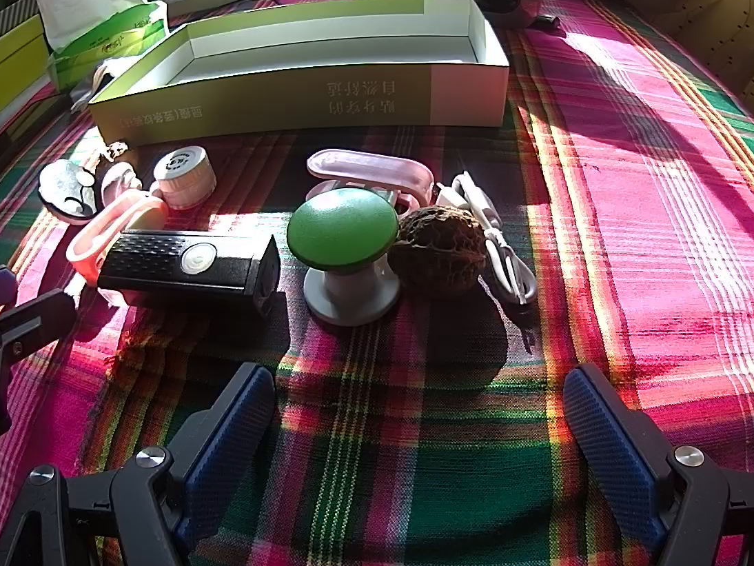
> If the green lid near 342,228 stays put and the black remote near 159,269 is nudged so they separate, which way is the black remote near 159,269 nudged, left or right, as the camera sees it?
Left
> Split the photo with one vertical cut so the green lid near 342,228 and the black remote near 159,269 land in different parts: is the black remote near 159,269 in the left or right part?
Left
